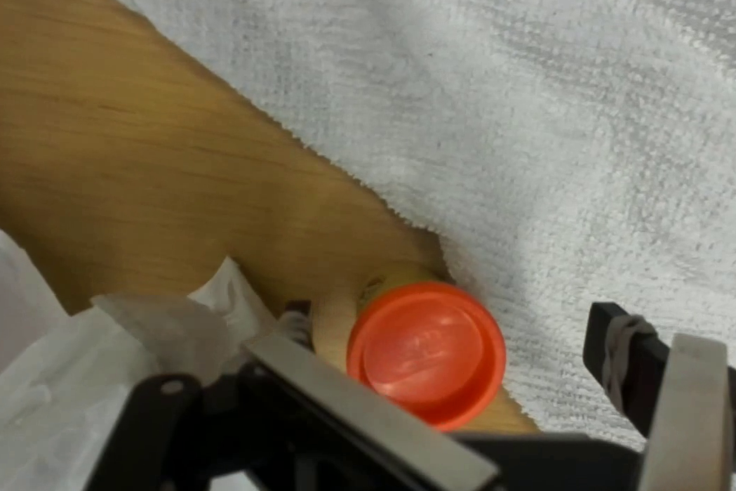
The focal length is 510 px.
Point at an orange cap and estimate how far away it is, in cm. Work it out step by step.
Pixel: (427, 355)
Edges: (365, 308), (497, 388)
Size in pixels = √((497 − 365)² + (388 − 308)²) = 154 px
Real size ≈ 5.3 cm
Depth = focal length × real size / size in pixels = 510 × 5.3 / 154 = 17.6 cm
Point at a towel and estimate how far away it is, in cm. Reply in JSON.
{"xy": [565, 123], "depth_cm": 19.4}
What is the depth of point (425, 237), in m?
0.21
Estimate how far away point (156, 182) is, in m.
0.20
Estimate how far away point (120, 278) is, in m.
0.21
